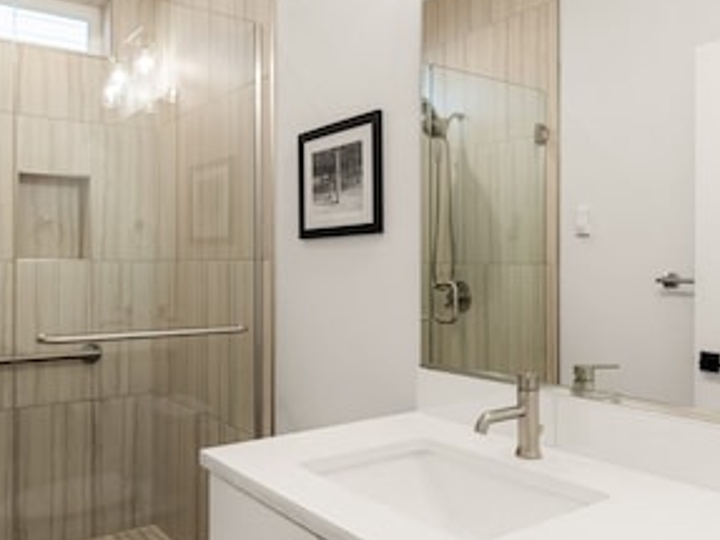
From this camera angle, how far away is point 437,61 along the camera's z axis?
1.56 metres

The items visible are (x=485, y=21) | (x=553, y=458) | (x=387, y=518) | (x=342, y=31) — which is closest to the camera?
(x=387, y=518)

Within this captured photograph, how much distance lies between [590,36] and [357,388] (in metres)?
1.03

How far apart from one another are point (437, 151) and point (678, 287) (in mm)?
647

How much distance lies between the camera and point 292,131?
205 cm

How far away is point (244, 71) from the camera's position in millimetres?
2214

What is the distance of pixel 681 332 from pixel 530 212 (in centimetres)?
39

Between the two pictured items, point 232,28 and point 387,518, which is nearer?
point 387,518

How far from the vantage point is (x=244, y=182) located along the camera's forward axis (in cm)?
222

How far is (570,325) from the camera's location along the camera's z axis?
1.30 metres

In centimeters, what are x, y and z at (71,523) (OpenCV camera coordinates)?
(-104, 91, 232)

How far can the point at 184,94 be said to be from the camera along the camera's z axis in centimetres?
233

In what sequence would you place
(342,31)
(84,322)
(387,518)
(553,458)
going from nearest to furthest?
(387,518) → (553,458) → (342,31) → (84,322)

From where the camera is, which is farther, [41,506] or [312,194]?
[41,506]

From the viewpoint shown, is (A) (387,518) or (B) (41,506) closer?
(A) (387,518)

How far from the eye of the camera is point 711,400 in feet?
3.56

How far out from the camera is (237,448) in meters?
1.26

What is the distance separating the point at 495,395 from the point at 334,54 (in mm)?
1053

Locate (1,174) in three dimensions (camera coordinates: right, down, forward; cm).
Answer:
(-120, -32, 218)

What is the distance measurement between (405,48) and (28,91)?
136 cm

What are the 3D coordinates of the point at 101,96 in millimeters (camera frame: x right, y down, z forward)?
(-899, -601, 2266)

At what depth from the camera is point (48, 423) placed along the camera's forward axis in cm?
230

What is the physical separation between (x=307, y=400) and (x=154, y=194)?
925 millimetres
